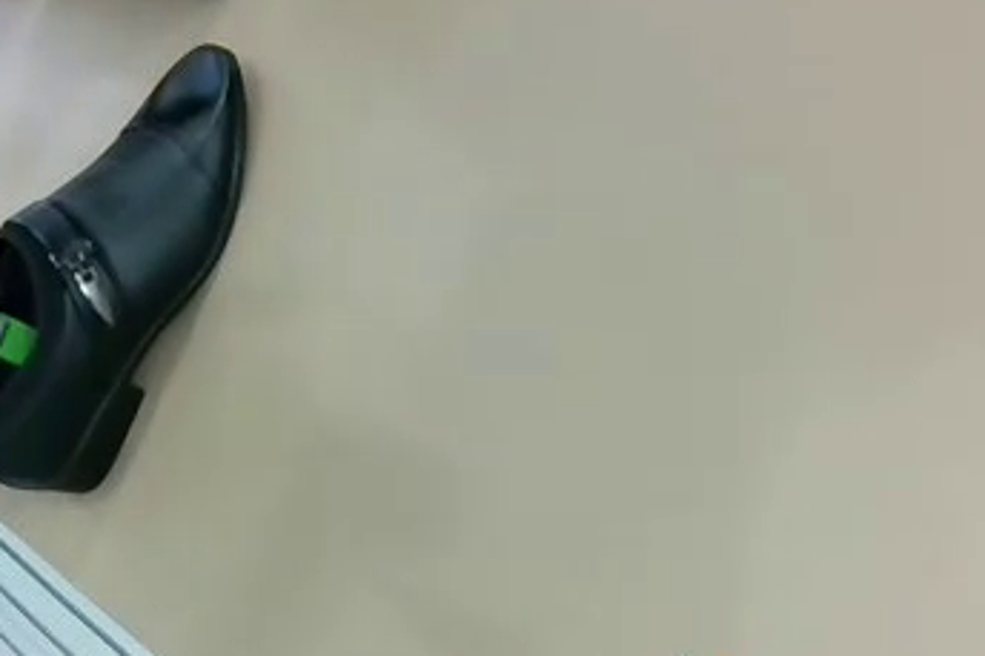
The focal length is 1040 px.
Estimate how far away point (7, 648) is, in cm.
79.8
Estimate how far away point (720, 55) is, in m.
0.432
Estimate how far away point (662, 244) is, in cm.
42.6
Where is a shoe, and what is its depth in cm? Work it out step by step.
Location: (107, 259)
Endpoints: (16, 215), (184, 303)
Size in the image = √((184 - 16)² + (303 - 215)²) = 190 px
Real size ≈ 10.3 cm
Distance from the camera = focal length × real size / size in the image = 1040 × 10.3 / 190 = 56.4 cm
